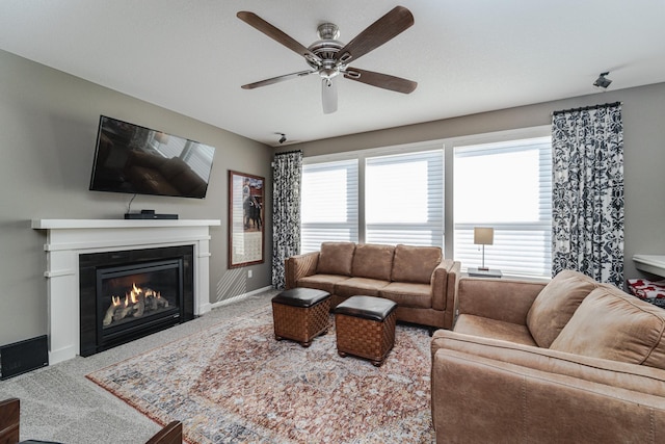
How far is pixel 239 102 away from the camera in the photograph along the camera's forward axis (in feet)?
10.6

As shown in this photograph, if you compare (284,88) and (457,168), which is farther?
(457,168)

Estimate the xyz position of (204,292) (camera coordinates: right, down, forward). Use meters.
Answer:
(-1.72, 0.95, 3.77)

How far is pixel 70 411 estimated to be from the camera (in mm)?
1814

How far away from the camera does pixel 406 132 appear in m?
4.14

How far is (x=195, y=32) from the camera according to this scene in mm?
2037

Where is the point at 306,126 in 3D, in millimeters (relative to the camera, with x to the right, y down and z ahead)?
(-387, -1398, 4105)

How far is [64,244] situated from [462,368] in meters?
3.23

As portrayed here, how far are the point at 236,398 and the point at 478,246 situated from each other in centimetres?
329

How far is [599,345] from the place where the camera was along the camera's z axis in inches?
46.4

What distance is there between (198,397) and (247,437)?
57cm

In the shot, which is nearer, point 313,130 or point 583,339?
point 583,339

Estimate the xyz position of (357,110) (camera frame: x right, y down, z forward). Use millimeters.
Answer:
(323, -1411, 3564)

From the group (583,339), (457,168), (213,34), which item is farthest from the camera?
(457,168)

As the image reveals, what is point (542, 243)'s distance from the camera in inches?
134

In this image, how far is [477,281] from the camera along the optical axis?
7.87 ft

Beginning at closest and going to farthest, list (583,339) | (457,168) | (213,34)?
(583,339)
(213,34)
(457,168)

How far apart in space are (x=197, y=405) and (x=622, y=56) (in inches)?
168

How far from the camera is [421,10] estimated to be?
182 cm

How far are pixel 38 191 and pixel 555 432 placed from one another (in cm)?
376

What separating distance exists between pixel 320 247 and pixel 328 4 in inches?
135

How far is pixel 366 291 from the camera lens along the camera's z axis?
3.35 m

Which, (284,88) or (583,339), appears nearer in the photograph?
(583,339)
